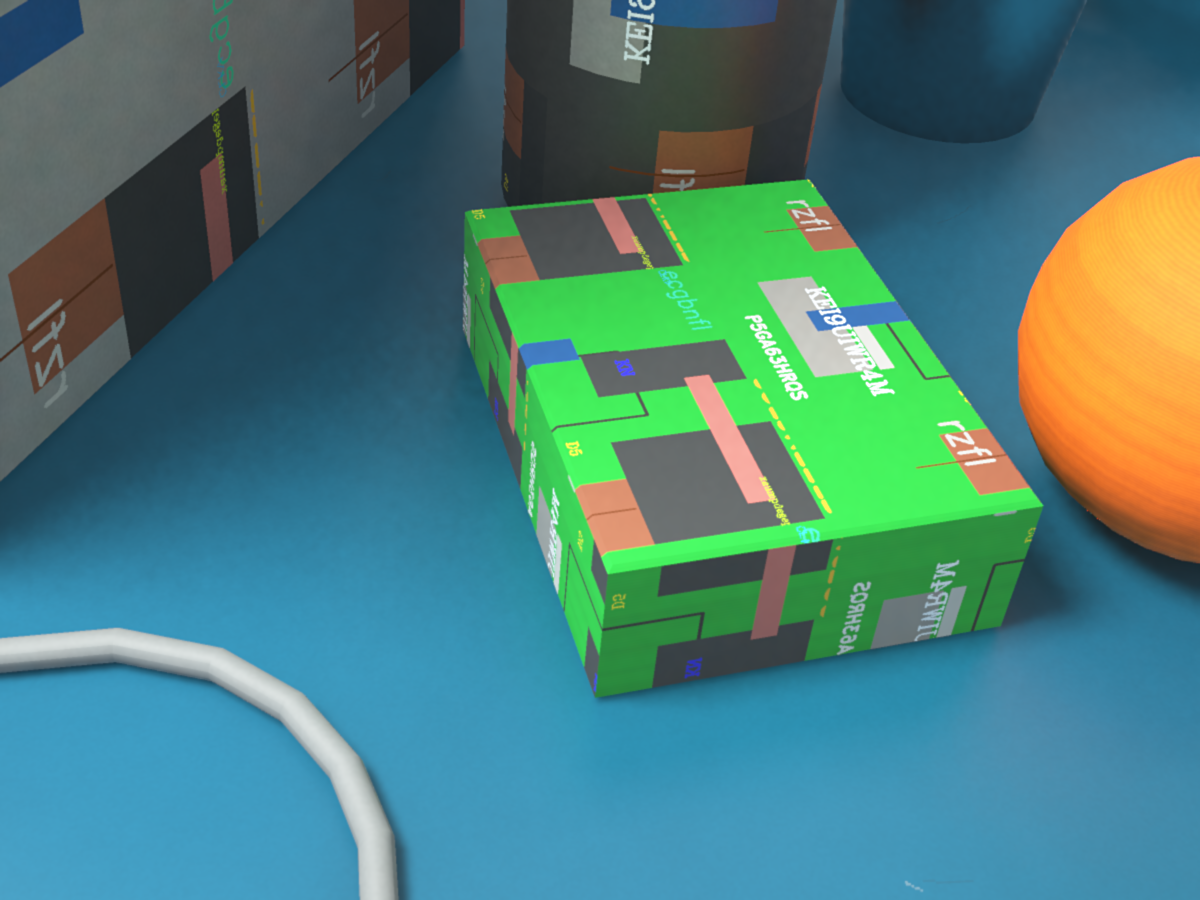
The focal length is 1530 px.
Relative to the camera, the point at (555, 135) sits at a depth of 0.285 metres.
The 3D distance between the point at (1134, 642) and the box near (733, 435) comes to 0.072 metres.
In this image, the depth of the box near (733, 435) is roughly 0.228 metres.
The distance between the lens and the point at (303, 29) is 0.297 metres.
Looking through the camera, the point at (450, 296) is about 0.296 metres away.
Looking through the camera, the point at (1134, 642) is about 0.239 metres away.
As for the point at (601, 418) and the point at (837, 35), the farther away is the point at (837, 35).
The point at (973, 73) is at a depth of 0.341 metres.
